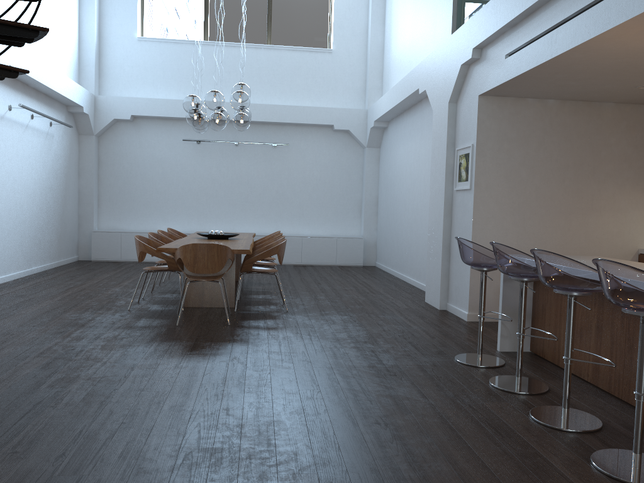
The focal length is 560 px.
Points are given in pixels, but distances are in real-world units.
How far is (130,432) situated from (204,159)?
9452 mm

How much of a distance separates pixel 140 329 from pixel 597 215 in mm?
5104

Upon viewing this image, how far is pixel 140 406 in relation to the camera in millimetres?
3324

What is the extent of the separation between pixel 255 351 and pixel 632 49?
12.5 ft

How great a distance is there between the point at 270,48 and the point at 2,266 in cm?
685

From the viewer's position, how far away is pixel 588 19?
161 inches

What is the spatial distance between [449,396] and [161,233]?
18.4ft

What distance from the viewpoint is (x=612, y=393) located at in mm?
3788

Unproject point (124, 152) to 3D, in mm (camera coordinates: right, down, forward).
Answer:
(-4139, -1862, 11672)

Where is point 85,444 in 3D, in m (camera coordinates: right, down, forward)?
(-1.18, 1.01, 2.78)

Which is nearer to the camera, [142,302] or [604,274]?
[604,274]

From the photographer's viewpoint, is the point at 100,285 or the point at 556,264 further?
the point at 100,285

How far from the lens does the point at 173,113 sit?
11445 mm

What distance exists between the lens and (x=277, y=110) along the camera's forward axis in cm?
1168

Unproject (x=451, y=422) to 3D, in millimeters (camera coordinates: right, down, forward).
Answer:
(746, 1047, 3218)

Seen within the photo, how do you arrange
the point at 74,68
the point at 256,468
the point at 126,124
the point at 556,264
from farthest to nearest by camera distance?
the point at 126,124 > the point at 74,68 > the point at 556,264 > the point at 256,468

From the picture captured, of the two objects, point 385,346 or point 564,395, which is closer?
point 564,395

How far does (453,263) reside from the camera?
6.75 m

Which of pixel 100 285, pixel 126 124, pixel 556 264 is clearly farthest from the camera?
pixel 126 124

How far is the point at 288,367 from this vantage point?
4.23 m

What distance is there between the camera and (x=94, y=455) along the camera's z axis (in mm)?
2670

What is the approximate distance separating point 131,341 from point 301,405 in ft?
6.97

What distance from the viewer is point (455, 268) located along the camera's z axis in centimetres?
668
